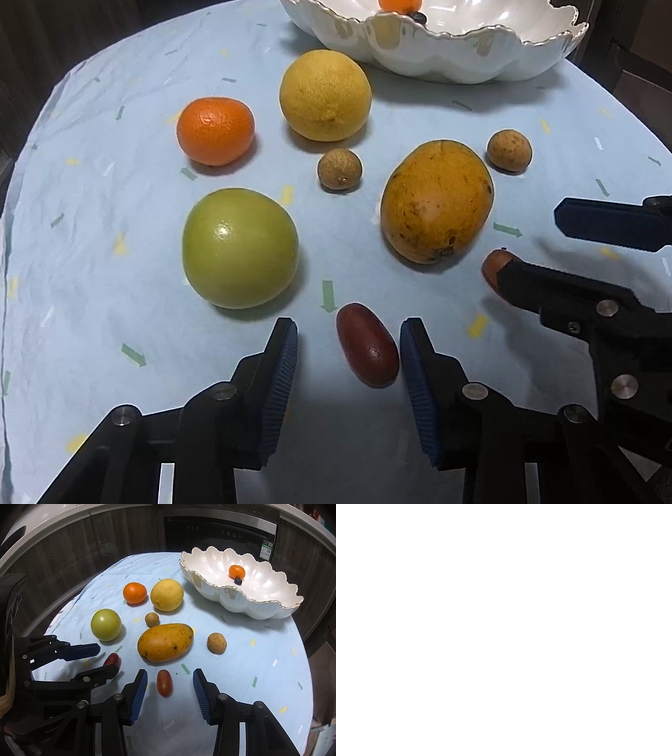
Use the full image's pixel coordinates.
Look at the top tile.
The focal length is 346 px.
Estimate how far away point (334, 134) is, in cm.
18.8
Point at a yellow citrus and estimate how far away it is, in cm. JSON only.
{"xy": [326, 94], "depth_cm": 17.0}
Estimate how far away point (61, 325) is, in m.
0.131
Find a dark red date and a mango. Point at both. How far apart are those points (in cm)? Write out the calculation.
Dark red date: at (368, 353), depth ≈ 11.8 cm
Mango: at (437, 201), depth ≈ 13.5 cm
Offset across the image ≈ 6.3 cm
Depth offset = 13.5 - 11.8 = 1.7 cm
Total distance = sqrt(offset across the image^2 + depth offset^2) = sqrt(6.3^2 + 1.7^2) = 6.5 cm
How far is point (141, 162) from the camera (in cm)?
19.7
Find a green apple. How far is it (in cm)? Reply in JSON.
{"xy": [240, 248], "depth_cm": 11.4}
